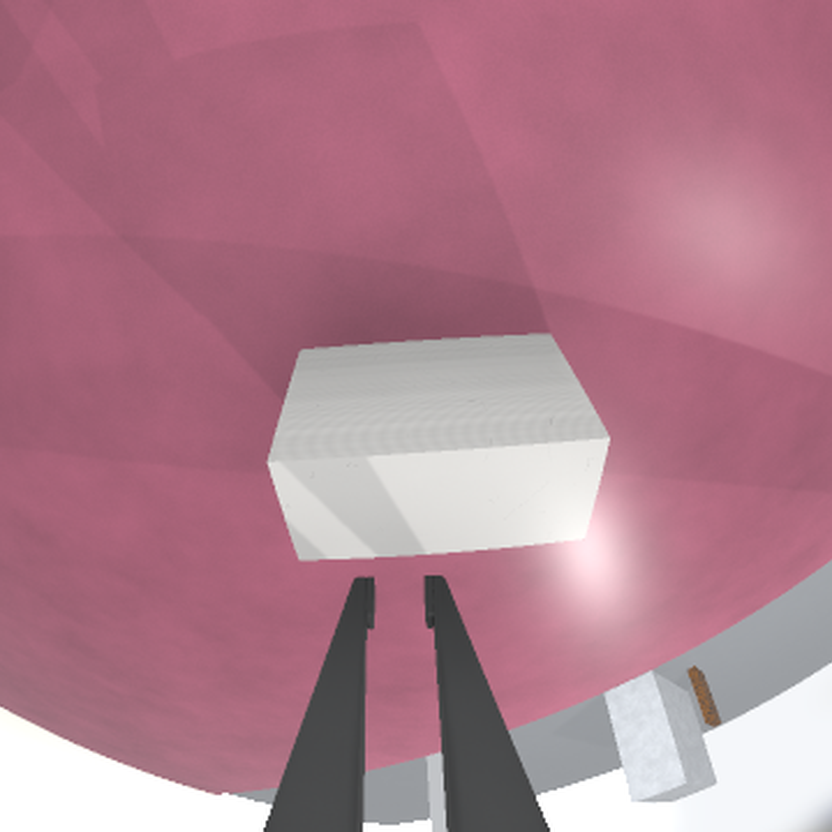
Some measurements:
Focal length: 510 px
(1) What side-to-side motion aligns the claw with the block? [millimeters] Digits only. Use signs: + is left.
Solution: -8
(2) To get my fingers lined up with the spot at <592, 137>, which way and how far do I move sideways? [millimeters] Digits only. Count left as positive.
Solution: -51
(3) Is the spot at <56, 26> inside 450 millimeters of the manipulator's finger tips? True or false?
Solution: true
